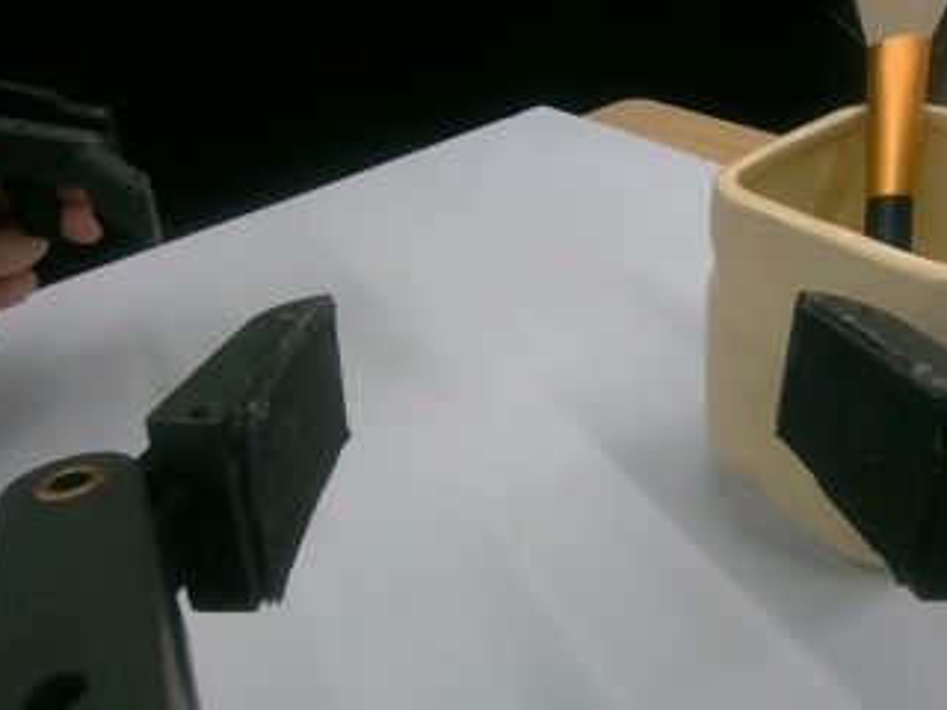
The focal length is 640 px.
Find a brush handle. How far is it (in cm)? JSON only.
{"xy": [895, 134], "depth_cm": 18.9}
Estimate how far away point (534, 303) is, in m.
0.34
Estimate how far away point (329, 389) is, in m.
0.10
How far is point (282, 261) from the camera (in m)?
0.43
